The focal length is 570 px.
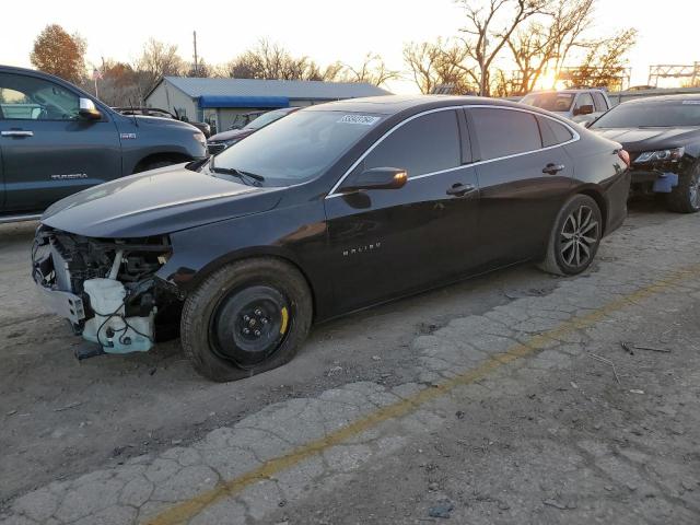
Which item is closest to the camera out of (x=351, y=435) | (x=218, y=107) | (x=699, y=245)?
(x=351, y=435)

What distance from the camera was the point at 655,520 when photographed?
7.50 ft

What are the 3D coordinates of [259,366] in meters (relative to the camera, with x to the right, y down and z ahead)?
(-0.55, 0.64, 3.46)

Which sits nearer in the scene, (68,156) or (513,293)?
(513,293)

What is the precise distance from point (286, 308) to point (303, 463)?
1.09 metres

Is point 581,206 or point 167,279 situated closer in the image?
point 167,279

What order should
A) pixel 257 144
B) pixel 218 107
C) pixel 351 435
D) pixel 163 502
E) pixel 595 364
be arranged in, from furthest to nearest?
1. pixel 218 107
2. pixel 257 144
3. pixel 595 364
4. pixel 351 435
5. pixel 163 502

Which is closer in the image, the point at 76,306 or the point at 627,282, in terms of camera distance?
the point at 76,306

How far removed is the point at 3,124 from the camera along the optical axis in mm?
6148

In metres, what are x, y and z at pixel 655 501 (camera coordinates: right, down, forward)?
(1.29, 1.01, 2.39)

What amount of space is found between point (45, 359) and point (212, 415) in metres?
1.43

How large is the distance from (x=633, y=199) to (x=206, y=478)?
8.78m

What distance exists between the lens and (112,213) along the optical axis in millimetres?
3318

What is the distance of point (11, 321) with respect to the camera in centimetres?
436

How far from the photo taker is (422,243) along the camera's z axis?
13.2 feet

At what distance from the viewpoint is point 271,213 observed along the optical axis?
338 cm

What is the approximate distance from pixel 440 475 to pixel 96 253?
90.5 inches

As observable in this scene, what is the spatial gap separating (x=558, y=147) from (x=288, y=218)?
2.80 metres

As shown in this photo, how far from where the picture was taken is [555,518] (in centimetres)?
229

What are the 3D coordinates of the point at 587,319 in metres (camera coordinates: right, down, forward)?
(1.81, 0.44, 4.29)

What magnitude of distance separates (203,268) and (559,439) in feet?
6.74

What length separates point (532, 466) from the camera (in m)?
2.61

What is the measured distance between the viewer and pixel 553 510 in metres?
2.34
